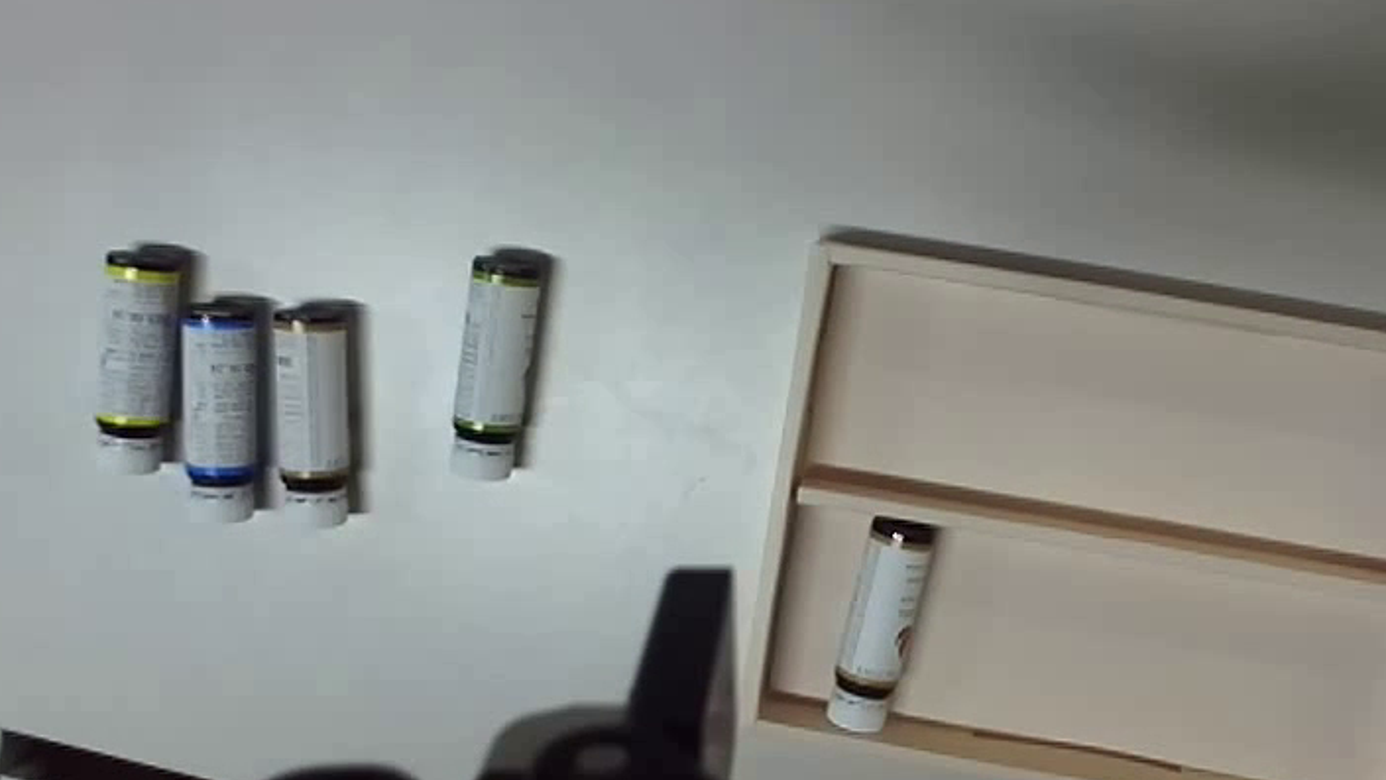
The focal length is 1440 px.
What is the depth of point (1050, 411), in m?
0.522
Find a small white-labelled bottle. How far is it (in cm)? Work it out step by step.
Location: (873, 653)
Opposite edges: (855, 732), (905, 521)
Apparent size = √((905 − 855)² + (732 − 521)²) = 217 px
Physical size ≈ 8.2 cm
Distance = focal length × physical size / apparent size = 1440 × 8.2 / 217 = 54.4 cm
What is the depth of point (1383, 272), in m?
0.510
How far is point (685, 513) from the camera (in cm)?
53.6
